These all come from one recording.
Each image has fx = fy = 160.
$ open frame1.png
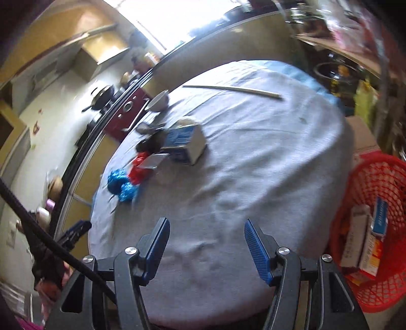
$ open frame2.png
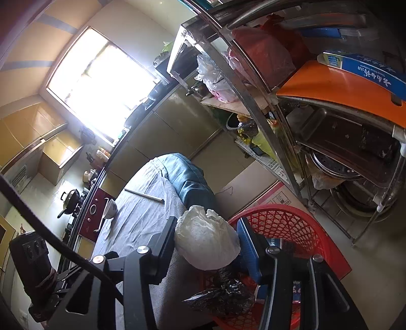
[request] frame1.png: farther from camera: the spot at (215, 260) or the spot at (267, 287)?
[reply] the spot at (215, 260)
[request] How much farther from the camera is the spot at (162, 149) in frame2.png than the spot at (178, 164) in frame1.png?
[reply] 1310 millimeters
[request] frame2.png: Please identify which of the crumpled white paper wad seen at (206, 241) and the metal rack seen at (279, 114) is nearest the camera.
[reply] the crumpled white paper wad
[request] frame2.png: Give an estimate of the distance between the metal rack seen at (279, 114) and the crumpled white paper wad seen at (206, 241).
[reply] roughly 375 millimeters
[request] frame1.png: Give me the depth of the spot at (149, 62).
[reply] roughly 1489 millimeters
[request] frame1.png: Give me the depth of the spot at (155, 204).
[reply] roughly 294 millimeters
